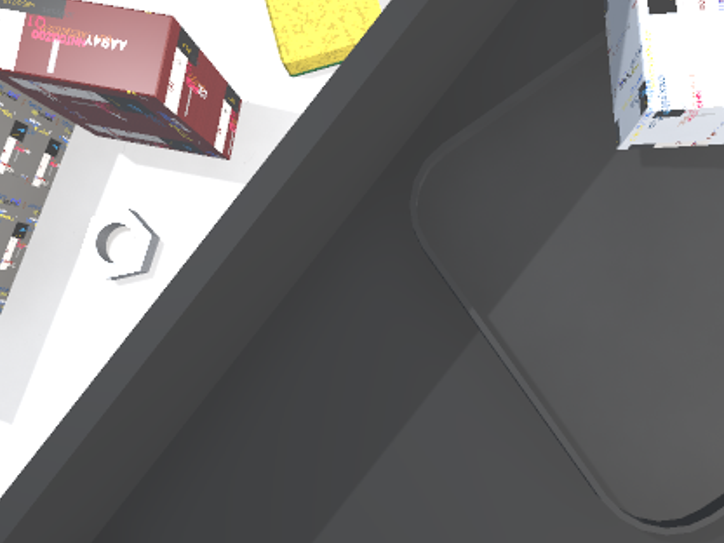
How far are the nut at (x=101, y=235) and the tray at (x=674, y=272) from each other? Measure in cm. Reply in plain English. The tray at (x=674, y=272) lies at a distance from the nut at (x=101, y=235) of about 34.1cm.
Give me the range from the camera to the tray at (x=674, y=272). Measure in cm. Reply in plain English. The camera depth at the tray at (x=674, y=272) is 62.7cm.
how about the surface at (x=603, y=122), is it farther than 30cm from the camera
Return a boolean. True
which one closer to camera, the surface at (x=51, y=9) or the surface at (x=488, y=388)? Reply in plain English. Out of the surface at (x=51, y=9) and the surface at (x=488, y=388), closest to the camera is the surface at (x=51, y=9).
How far from the camera would you say the surface at (x=140, y=268) is? Measure in cm. Reply in plain English. Relative to the camera, the surface at (x=140, y=268) sits at a depth of 63.4cm.
how far away is the surface at (x=643, y=126) from the camera in this shot
Measure in cm. Reply in plain English. The distance from the camera to the surface at (x=643, y=126) is 55.2cm.
Give me the depth of the nut at (x=101, y=235). Measure in cm. Reply in plain English. From where the picture was taken, the nut at (x=101, y=235) is about 64.5cm away.
From this vantage point, how far off is the surface at (x=453, y=183)? Measure in cm. Reply in plain English. The distance from the camera to the surface at (x=453, y=183) is 63.9cm.
